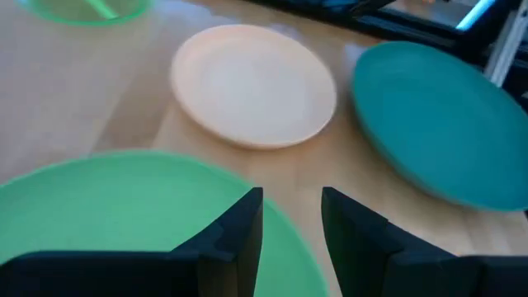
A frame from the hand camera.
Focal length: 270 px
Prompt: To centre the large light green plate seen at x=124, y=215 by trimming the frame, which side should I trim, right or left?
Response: right

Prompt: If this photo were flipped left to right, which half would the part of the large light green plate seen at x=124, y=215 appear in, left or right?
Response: right

